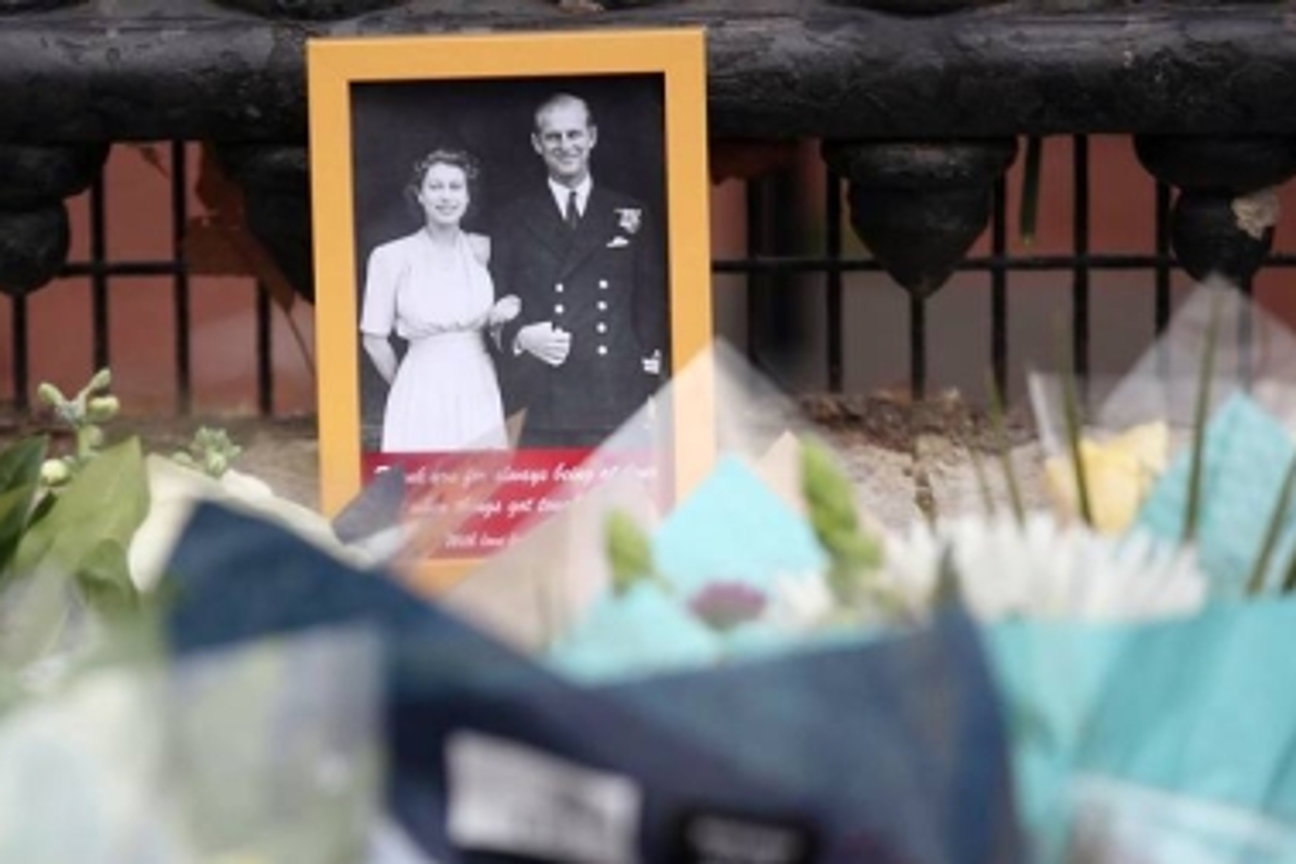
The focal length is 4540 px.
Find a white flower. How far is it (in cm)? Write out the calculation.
Position in the image: (1044, 570)
Endpoints: (886, 557), (1205, 584)
Size in pixels = √((1205 - 886)² + (584 - 557)²) = 320 px
Actual size ≈ 11.9 cm
Depth = focal length · actual size / size in pixels = 4540 · 11.9 / 320 = 168.8 cm
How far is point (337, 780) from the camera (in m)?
1.470
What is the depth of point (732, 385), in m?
1.878
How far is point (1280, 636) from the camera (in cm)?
157.6
